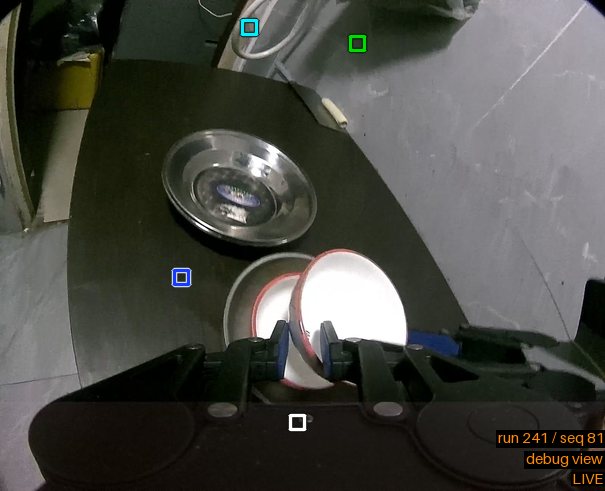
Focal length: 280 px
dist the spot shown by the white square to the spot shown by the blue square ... 18.9 cm
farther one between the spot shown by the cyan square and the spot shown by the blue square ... the spot shown by the cyan square
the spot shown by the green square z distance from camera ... 47.1 cm
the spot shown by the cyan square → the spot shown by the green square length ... 34.9 cm
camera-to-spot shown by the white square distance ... 5.5 cm
